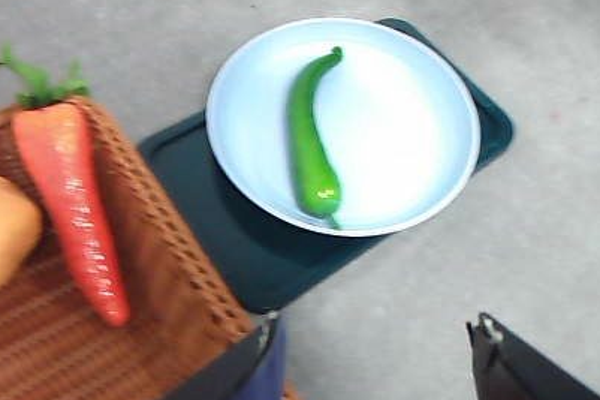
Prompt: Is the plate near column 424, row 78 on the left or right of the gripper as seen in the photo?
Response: Right, I think.

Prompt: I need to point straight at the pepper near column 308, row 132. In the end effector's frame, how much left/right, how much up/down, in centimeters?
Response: Move the gripper 5.2 cm left and 5.5 cm down.

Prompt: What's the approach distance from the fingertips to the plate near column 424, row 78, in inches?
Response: About 17.6 in, forward only.

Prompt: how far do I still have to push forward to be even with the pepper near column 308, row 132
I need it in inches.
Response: The pepper near column 308, row 132 is 14.4 in ahead.

